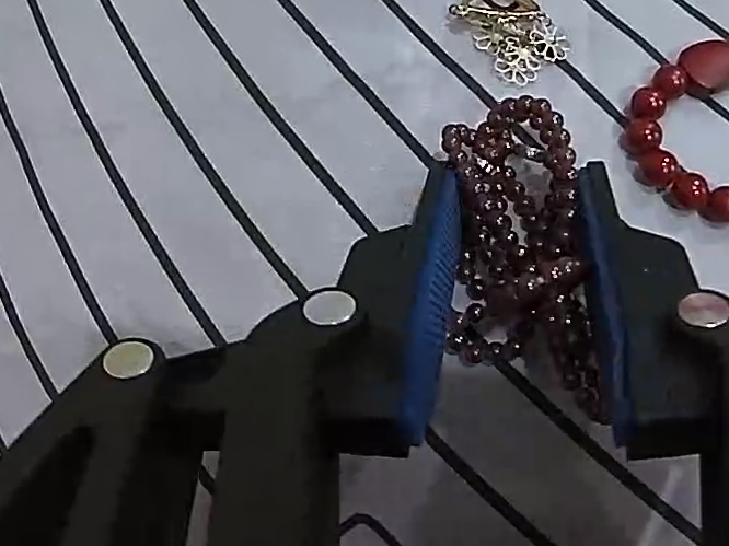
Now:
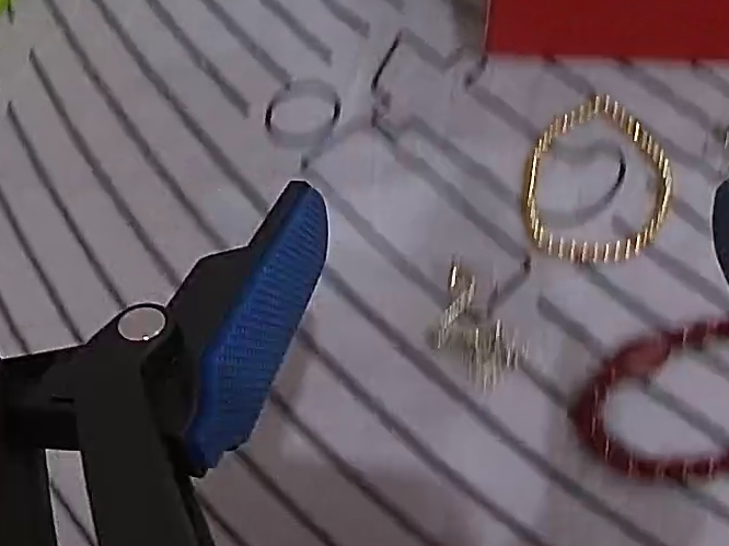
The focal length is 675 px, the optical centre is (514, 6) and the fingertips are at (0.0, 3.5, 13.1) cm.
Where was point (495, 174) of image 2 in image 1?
out of view
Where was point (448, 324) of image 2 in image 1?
[476, 5]
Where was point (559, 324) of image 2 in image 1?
[609, 20]
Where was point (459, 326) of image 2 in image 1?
[489, 9]
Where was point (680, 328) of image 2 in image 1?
out of view
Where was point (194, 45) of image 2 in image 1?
out of view
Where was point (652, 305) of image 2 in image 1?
[720, 16]
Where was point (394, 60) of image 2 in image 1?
out of view
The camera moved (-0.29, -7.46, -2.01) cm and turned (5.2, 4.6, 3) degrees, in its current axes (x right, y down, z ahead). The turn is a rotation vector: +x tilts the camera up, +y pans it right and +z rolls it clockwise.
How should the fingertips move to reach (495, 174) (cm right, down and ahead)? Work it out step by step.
Same point in image 1: out of view, so can't triangulate
Depth ≈ 21.4 cm
Right of the camera ≈ -0.6 cm
Down from the camera ≈ 5.5 cm
From the fingertips = (right, down, depth) - fingertips = (-0.6, 5.5, 21.4) - (0.0, 3.5, 13.1) = (-0.6, 2.0, 8.3) cm
Between the fingers? no
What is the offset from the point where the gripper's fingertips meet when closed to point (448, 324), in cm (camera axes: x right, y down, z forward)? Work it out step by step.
Same point in image 1: (476, 5)
Lens distortion: too large to triangulate
Depth ≈ 17.6 cm
Right of the camera ≈ -1.9 cm
Down from the camera ≈ 9.0 cm
From the fingertips = (right, down, depth) - fingertips = (-1.9, 9.0, 17.6) - (0.0, 3.5, 13.1) = (-1.9, 5.5, 4.5) cm
Between the fingers? no
